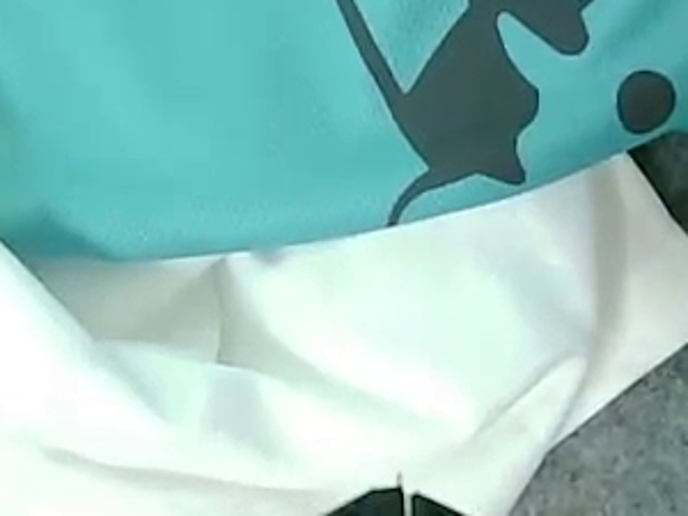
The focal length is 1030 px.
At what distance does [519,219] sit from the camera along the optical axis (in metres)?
0.172

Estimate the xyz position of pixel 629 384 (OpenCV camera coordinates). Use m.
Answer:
(0.054, 0.024, 0.190)

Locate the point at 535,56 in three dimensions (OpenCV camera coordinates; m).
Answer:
(0.030, -0.031, 0.162)

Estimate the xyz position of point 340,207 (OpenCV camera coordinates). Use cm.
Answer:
(0.0, -0.8, 16.9)

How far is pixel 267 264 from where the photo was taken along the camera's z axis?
17.8 cm

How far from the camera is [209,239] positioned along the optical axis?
0.565 feet

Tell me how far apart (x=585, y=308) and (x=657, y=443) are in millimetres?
38

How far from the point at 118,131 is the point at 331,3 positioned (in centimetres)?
4.0

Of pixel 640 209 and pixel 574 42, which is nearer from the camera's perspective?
pixel 574 42

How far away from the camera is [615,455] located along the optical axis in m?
0.196

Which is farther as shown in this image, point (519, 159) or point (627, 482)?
point (627, 482)

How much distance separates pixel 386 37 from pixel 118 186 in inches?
1.94

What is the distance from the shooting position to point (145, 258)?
0.175 metres

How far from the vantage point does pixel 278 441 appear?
16.9cm

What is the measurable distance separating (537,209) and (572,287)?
0.049ft

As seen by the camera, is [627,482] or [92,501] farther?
[627,482]

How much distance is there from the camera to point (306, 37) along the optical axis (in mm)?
169

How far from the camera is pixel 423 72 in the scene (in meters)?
0.166

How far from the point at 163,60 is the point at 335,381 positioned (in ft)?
0.191

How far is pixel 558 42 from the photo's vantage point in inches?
6.34

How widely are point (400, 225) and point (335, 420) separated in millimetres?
34
